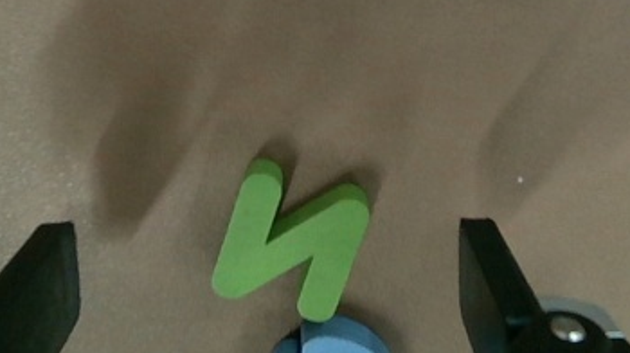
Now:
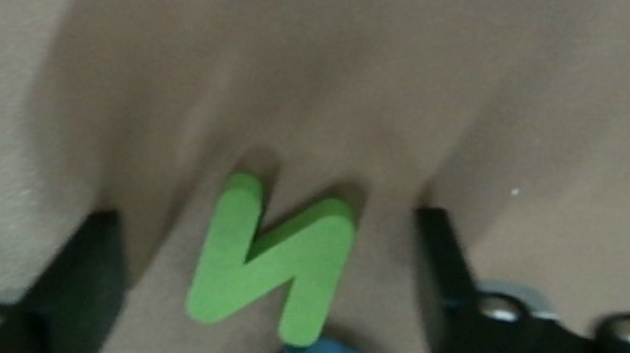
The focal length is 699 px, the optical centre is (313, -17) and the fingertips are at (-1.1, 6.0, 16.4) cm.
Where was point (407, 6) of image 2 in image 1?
[421, 4]
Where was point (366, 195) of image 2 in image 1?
[380, 181]
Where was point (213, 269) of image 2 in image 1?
[236, 248]
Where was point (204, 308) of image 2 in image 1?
[227, 285]
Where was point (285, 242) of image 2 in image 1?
[303, 224]
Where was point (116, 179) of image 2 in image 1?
[144, 162]
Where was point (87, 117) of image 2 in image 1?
[116, 106]
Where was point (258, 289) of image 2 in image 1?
[278, 268]
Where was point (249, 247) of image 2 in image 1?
[270, 229]
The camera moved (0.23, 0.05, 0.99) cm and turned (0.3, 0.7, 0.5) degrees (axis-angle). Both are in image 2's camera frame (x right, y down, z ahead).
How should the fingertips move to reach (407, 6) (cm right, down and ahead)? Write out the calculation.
In image 1: (421, 4)
Lens distortion: small
With the camera's turn undone = (421, 4) rotated by (-0.3, -0.7, -0.5) degrees = (412, 7)
Shift in x = 412 − 407 = 5 px, too small to triangulate
Depth by eye ≈ 14.4 cm
Right of the camera = (x − centre x) × depth / focal length = (407 − 313) × 14.4 / 699 = 1.9 cm
Down from the camera = (y − centre y) × depth / focal length = (6 − (-17)) × 14.4 / 699 = 0.5 cm
Offset = (right, down, depth) − fingertips = (1.9, 0.5, 14.4) − (-1.1, 6.0, 16.4) = (3.0, -5.5, -2.0) cm
Between the fingers? no
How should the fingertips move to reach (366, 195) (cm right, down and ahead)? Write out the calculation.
In image 1: (380, 181)
Lens distortion: small
With the camera's turn undone = (380, 181) rotated by (-0.3, -0.7, -0.5) degrees = (373, 184)
Shift in y = 184 − 195 = -11 px
Pixels from centre = 184 − (-17) = 201 px
Depth = (focal length × move down − pixels from centre × move ahead) / shift = (699 × 0.05 − 201 × 0.99) / (-11) = (34.95 − 198.99) / (-11) = -164.04 / (-11) = 14.9 cm
Right of the camera = (x − centre x) × depth / focal length = (366 − 313) × 14.9 / 699 = 1.1 cm
Down from the camera = (y − centre y) × depth / focal length = (195 − (-17)) × 14.9 / 699 = 4.5 cm
Offset = (right, down, depth) − fingertips = (1.1, 4.5, 14.9) − (-1.1, 6.0, 16.4) = (2.2, -1.5, -1.5) cm
Between the fingers? maybe
